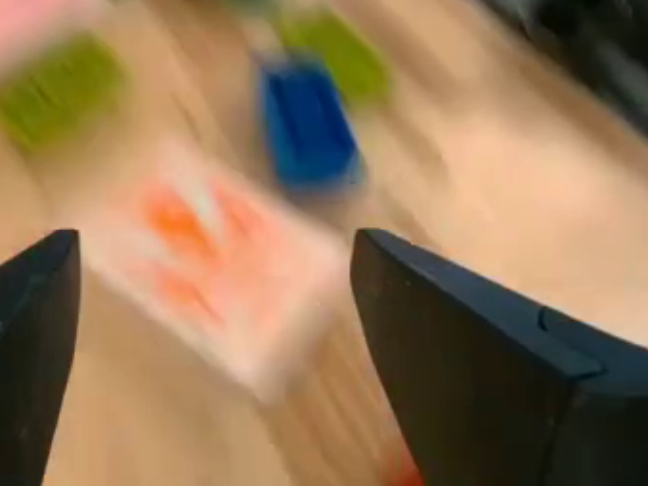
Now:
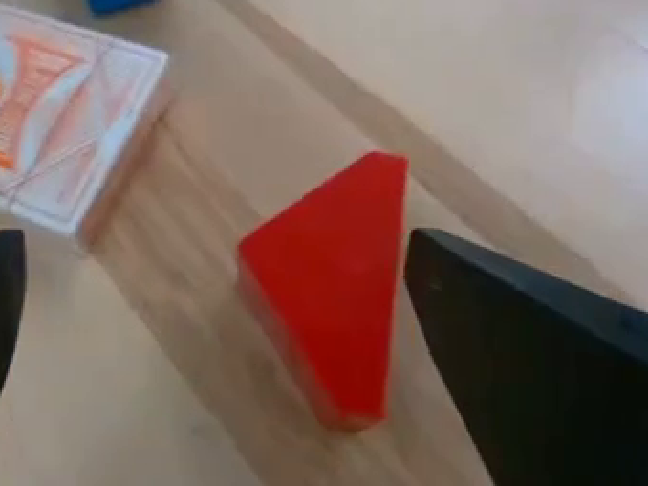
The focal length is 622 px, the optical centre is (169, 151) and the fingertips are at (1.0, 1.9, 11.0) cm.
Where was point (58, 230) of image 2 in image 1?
[234, 373]
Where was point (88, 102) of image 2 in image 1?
[274, 268]
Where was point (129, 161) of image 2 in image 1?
[299, 329]
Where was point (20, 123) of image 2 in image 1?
[216, 272]
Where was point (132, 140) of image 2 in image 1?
[306, 313]
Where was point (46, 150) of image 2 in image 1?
[236, 302]
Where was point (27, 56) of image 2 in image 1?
[228, 215]
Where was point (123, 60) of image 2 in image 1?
[309, 242]
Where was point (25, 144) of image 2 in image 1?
[218, 291]
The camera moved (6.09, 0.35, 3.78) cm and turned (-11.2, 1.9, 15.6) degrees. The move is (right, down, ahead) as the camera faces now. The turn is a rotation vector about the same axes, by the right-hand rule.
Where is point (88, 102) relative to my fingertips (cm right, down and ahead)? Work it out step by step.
In image 1: (274, 268)
Lens distortion: small
Without the rotation = (274, 268) rotated by (11.2, -1.9, -15.6) degrees = (263, 117)
Parallax in x = 263 − 88 = 175 px
Pixels from centre = 263 − 169 = 94 px
Depth = (focal length × move right − pixels from centre × move ahead) / parallax = (622 × 6.09 − 94 × 3.78) / 175 = (3787.98 − 355.32) / 175 = 3432.66 / 175 = 19.6 cm
Right of the camera = (x − centre x) × depth / focal length = (88 − 169) × 19.6 / 622 = -2.6 cm
Down from the camera = (y − centre y) × depth / focal length = (102 − 151) × 19.6 / 622 = -1.5 cm
From the fingertips = (right, down, depth) − fingertips = (-2.6, -1.5, 19.6) − (1.0, 1.9, 11.0) = (-3.6, -3.4, 8.6) cm
Between the fingers? no
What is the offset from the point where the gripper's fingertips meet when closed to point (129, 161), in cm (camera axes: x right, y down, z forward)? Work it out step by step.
In image 1: (299, 329)
Lens distortion: small
Without the rotation = (299, 329) rotated by (11.2, -1.9, -15.6) degrees = (300, 167)
Parallax in x = 300 − 129 = 171 px
Pixels from centre = 300 − 169 = 131 px
Depth = (focal length × move right − pixels from centre × move ahead) / parallax = (622 × 6.09 − 131 × 3.78) / 171 = (3787.98 − 495.18) / 171 = 3292.8 / 171 = 19.3 cm
Right of the camera = (x − centre x) × depth / focal length = (129 − 169) × 19.3 / 622 = -1.2 cm
Down from the camera = (y − centre y) × depth / focal length = (161 − 151) × 19.3 / 622 = 0.3 cm
From the fingertips = (right, down, depth) − fingertips = (-1.2, 0.3, 19.3) − (1.0, 1.9, 11.0) = (-2.2, -1.6, 8.3) cm
Between the fingers? no
